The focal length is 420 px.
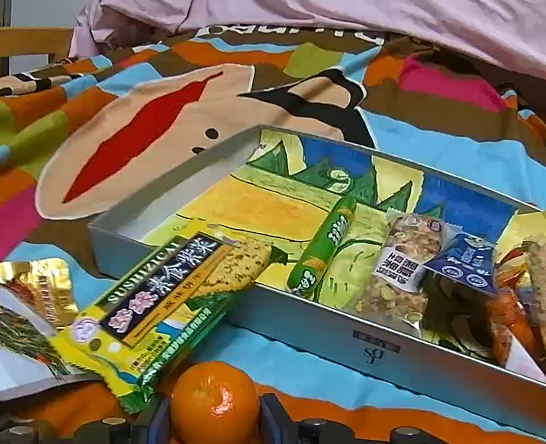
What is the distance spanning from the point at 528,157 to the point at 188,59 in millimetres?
443

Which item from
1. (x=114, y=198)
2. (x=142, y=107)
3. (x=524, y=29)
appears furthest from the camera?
(x=524, y=29)

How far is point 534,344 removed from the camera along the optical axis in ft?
0.619

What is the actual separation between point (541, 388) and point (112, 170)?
1.152ft

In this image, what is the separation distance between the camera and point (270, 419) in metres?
0.114

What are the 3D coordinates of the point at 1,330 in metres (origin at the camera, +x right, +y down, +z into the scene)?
(-0.107, 0.040, 0.140)

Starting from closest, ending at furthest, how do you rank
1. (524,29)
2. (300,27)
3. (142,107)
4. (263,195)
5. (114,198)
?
(114,198), (263,195), (142,107), (524,29), (300,27)

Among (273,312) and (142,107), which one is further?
(142,107)

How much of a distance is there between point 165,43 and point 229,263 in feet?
1.834

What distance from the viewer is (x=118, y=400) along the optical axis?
5.80 inches

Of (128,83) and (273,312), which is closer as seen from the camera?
(273,312)

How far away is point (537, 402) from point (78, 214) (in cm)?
31.6

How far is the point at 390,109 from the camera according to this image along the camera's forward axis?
47.8cm

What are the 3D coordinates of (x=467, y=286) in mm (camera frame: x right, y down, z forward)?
(105, 30, 210)

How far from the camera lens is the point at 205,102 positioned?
0.457 m

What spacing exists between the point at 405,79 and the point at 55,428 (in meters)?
0.530

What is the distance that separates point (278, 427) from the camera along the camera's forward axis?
106mm

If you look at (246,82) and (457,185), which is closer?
(457,185)

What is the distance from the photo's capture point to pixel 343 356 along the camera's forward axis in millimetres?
201

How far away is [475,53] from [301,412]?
0.572 metres

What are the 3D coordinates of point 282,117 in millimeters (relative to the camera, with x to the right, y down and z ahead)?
(12, -117, 468)

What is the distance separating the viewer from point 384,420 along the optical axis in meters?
0.172

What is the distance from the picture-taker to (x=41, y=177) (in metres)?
0.322
